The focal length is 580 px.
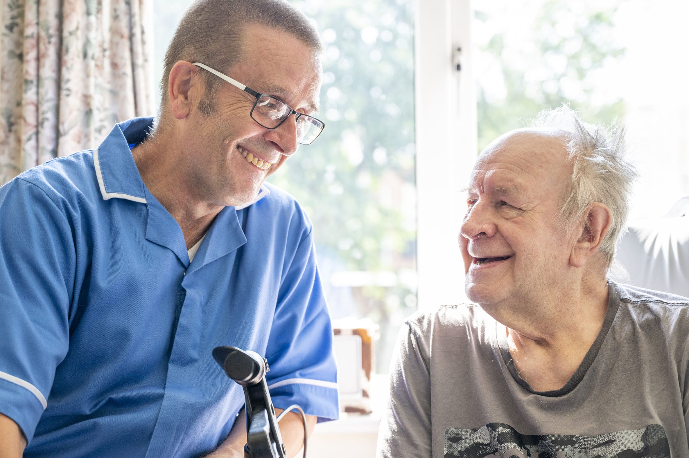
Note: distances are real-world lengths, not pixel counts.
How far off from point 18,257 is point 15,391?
9.1 inches

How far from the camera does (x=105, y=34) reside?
2302 millimetres

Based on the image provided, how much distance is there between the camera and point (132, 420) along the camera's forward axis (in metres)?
1.16

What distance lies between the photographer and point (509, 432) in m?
1.18

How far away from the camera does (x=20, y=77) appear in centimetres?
230

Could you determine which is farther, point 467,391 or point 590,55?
point 590,55

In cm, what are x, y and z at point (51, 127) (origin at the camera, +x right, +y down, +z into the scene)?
(-110, -38, 222)

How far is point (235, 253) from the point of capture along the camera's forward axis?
1352 mm

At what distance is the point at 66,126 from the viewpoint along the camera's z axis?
2.20 meters

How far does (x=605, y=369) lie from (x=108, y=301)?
102 centimetres

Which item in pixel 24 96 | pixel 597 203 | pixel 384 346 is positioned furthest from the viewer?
pixel 384 346

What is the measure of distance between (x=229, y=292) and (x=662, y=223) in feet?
4.07

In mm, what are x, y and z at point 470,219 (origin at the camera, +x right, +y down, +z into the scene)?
(279, -21, 1282)

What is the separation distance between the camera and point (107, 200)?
47.2 inches

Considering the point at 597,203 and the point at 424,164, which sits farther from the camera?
the point at 424,164

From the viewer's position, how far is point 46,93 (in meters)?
2.20

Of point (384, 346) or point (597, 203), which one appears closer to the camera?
point (597, 203)

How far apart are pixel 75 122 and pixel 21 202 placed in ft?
4.13

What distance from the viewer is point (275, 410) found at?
4.46 feet

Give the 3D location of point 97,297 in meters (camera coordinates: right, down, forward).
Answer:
(-0.48, 0.13, 1.14)

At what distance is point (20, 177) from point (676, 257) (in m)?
1.58

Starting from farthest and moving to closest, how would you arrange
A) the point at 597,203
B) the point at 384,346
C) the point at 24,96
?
the point at 384,346
the point at 24,96
the point at 597,203

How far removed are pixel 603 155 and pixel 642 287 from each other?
1.79ft
